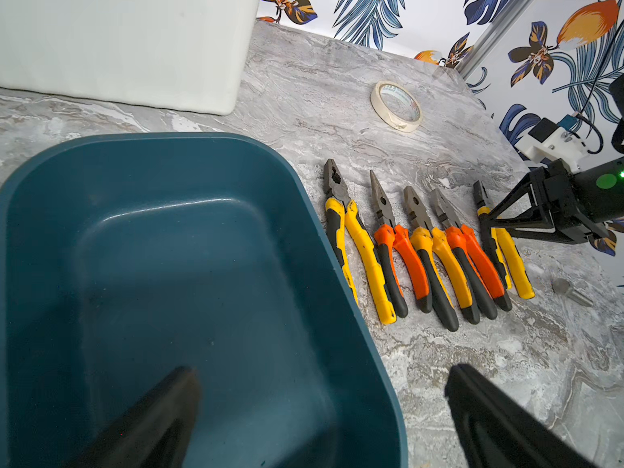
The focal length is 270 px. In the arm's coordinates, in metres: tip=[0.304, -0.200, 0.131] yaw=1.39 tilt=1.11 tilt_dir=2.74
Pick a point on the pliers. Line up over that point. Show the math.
Pliers: at (390, 235)
Where the gripper would land: (255, 403)
Gap right in the image ≈ 0.119 m
Gap up in the image ≈ 0.146 m
Image right, in the arm's axes = (cos(yaw), sin(yaw)) = (cos(1.39), sin(1.39)) = (0.180, 0.984)
Image up, in the arm's axes = (-sin(yaw), cos(yaw)) = (-0.984, 0.180)
Move = gap right · image right + gap up · image up = 0.119 · (0.180, 0.984) + 0.146 · (-0.984, 0.180) = (-0.122, 0.143) m
New position = tip + move = (0.304, -0.200) + (-0.122, 0.143) = (0.182, -0.057) m
Distance to move = √((-0.122)² + 0.143²) = 0.188 m
Lined up before the move (within 0.02 m)? 0.188 ≥ 0.02, so no
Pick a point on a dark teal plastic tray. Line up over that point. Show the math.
Dark teal plastic tray: at (163, 260)
Where the gripper would land: (255, 403)
Gap right in the image ≈ -0.080 m
Gap up in the image ≈ 0.083 m
Image right, in the arm's axes = (cos(yaw), sin(yaw)) = (cos(1.39), sin(1.39)) = (0.180, 0.984)
Image up, in the arm's axes = (-sin(yaw), cos(yaw)) = (-0.984, 0.180)
Move = gap right · image right + gap up · image up = -0.080 · (0.180, 0.984) + 0.083 · (-0.984, 0.180) = (-0.096, -0.064) m
New position = tip + move = (0.304, -0.200) + (-0.096, -0.064) = (0.208, -0.264) m
Distance to move = √((-0.096)² + (-0.064)²) = 0.115 m
Lined up before the move (within 0.02 m)? 0.115 ≥ 0.02, so no
